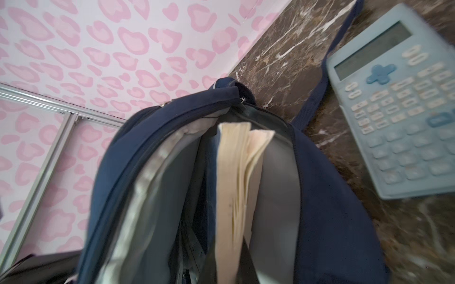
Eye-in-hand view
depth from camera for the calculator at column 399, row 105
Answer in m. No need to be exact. 0.14 metres.
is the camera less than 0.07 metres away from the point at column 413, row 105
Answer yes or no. no
